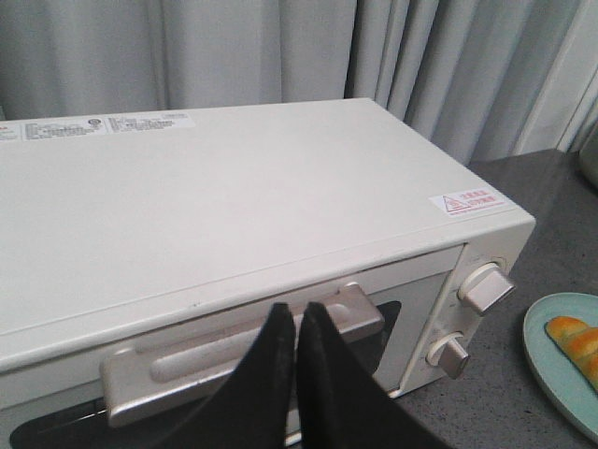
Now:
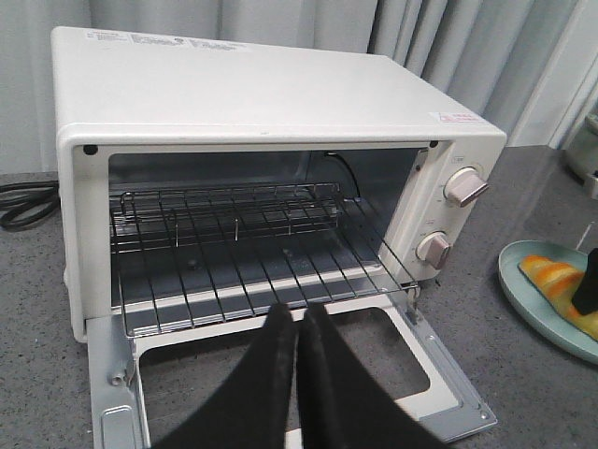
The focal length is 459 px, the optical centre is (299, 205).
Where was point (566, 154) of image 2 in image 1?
[580, 160]
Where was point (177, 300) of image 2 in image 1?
out of view
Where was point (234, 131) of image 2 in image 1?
[149, 310]
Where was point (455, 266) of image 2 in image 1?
[471, 338]
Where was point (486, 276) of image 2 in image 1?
[509, 347]
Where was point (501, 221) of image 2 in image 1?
[517, 262]
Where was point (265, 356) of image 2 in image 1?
on the gripper
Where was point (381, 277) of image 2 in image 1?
hidden
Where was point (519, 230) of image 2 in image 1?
[540, 272]
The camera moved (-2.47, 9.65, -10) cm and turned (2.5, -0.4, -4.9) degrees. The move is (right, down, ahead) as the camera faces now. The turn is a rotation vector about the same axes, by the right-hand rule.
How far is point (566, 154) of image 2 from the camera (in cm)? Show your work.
In image 1: (580, 160)
Lens distortion: small
Without the rotation = (580, 160) rotated by (-2.5, 0.4, 4.9) degrees = (586, 204)
Disparity in y = 204 - 154 = 50 px
Pixels from centre = 204 - 205 = -1 px
Depth = (focal length * move down - pixels from centre * move ahead) / disparity = (459 * 9.65 - (-1) * (-10)) / 50 = (4429.35 - 10) / 50 = 4419.35 / 50 = 88.4 cm
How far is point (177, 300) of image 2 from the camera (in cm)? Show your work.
In image 1: out of view, so can't triangulate
Depth by eye ~ 38.3 cm
